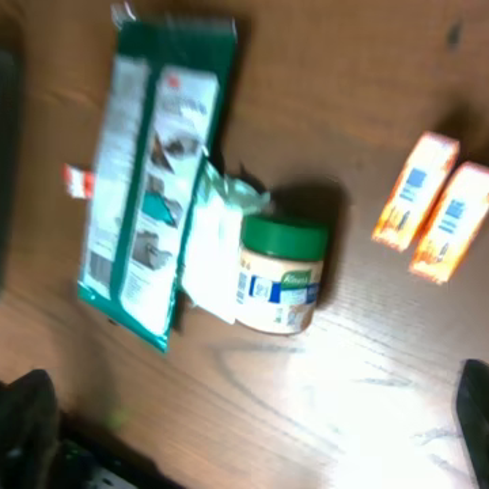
If someone looked at this image through the back of the sheet, on which side of the jar would they see the small red packet at [470, 194], right or left?
a) left
b) right
a)
Going from the top of the image toward the bottom, which do you get to later: the jar or the wipes packet at [174, 53]?
a) the wipes packet
b) the jar
b)
Suppose the image is a map with north at the bottom. Is the wipes packet at [174, 53] north of the small red packet at [470, 194]?
a) no
b) yes
a)
If the gripper's lateral error is its position minus the wipes packet at [174, 53]'s, with leftward positive in the camera view, is that error negative or positive?
a) negative
b) positive
a)
From the camera's viewpoint, on which side of the small red packet at [470, 194] is the jar not located: left or right?
a) left
b) right
b)
